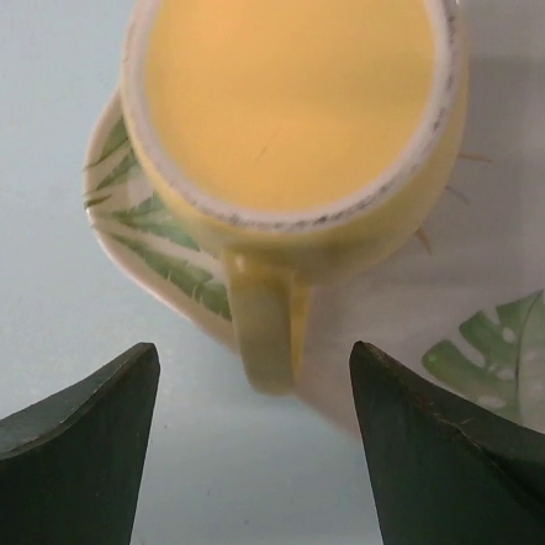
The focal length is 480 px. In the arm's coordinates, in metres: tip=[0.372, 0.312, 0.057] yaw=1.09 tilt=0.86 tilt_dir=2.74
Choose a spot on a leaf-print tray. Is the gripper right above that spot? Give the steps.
Leaf-print tray: at (511, 302)
Going straight down, the gripper lands at: (253, 353)
Offset right in the image ≈ 0.090 m
Offset up in the image ≈ 0.014 m
Image right, in the arm's axes = (cos(yaw), sin(yaw)) = (cos(1.09), sin(1.09)) = (0.462, 0.887)
Image up, in the arm's axes = (-sin(yaw), cos(yaw)) = (-0.887, 0.462)
Move = offset right × image right + offset up × image up = 0.090 × (0.462, 0.887) + 0.014 × (-0.887, 0.462) = (0.029, 0.086) m
Goal = tip + move = (0.372, 0.312) + (0.029, 0.086) = (0.401, 0.398) m
Length of the move = √(0.029² + 0.086²) = 0.091 m
Lined up (within 0.02 m)? 0.091 ≥ 0.02, so no
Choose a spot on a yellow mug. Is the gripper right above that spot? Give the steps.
Yellow mug: at (274, 253)
Going straight down, the gripper lands at: (253, 353)
Offset right in the image ≈ 0.011 m
Offset up in the image ≈ 0.027 m
Image right, in the arm's axes = (cos(yaw), sin(yaw)) = (cos(1.09), sin(1.09)) = (0.462, 0.887)
Image up, in the arm's axes = (-sin(yaw), cos(yaw)) = (-0.887, 0.462)
Move = offset right × image right + offset up × image up = 0.011 × (0.462, 0.887) + 0.027 × (-0.887, 0.462) = (-0.019, 0.022) m
Goal = tip + move = (0.372, 0.312) + (-0.019, 0.022) = (0.353, 0.334) m
Length of the move = √((-0.019)² + 0.022²) = 0.029 m
Lined up (within 0.02 m)? 0.029 ≥ 0.02, so no
